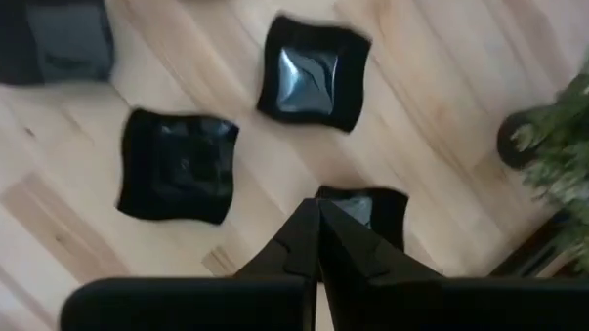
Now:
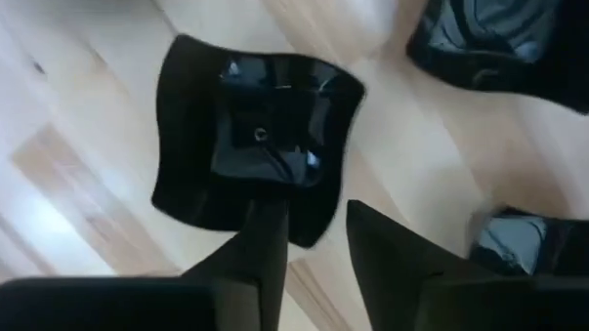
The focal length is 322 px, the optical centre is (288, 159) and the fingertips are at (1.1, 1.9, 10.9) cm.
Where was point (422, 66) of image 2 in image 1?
[272, 117]
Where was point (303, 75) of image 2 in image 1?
[210, 128]
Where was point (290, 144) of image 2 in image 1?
[204, 169]
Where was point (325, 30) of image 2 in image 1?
[218, 100]
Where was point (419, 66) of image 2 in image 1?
[270, 117]
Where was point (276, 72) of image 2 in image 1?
[194, 127]
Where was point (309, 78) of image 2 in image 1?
[214, 130]
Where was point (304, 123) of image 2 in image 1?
[213, 156]
